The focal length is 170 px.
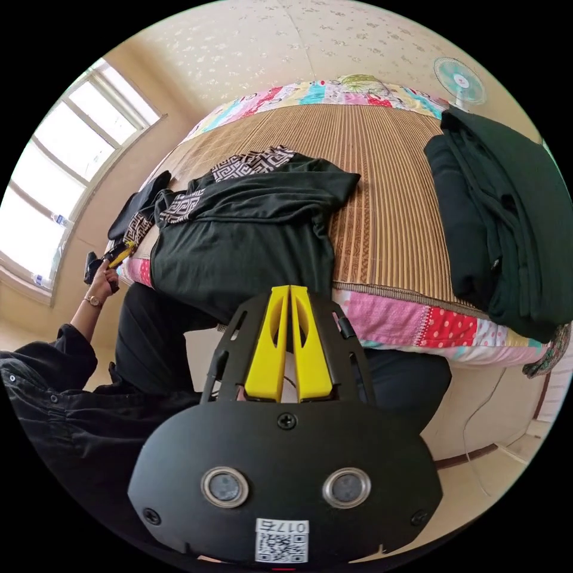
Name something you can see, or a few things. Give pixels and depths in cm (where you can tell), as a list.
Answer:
- black long sleeve (250, 239): 26.2 cm
- window (65, 173)
- fan (459, 77)
- bamboo mat (388, 179): 23.4 cm
- cuff (140, 226): 40.6 cm

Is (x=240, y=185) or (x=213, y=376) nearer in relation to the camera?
(x=213, y=376)

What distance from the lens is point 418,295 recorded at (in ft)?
0.564

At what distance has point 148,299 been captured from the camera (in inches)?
14.44

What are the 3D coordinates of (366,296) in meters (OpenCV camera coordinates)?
(0.103, 0.005, 0.196)

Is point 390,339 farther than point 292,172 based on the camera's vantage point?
No

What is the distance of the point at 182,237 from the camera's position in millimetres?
322

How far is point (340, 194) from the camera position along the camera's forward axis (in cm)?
24.2

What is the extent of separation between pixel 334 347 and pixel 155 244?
488 mm

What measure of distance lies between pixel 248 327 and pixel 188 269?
0.274 m

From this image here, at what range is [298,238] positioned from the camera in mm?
241

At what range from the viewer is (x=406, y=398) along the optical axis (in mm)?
170

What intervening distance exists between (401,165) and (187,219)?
48.5 centimetres

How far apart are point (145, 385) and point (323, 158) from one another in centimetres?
62.8

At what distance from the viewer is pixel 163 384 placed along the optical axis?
11.84 inches

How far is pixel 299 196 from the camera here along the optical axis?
0.249 m

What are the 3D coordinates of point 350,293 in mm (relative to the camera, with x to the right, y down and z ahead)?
(84, 1, 204)
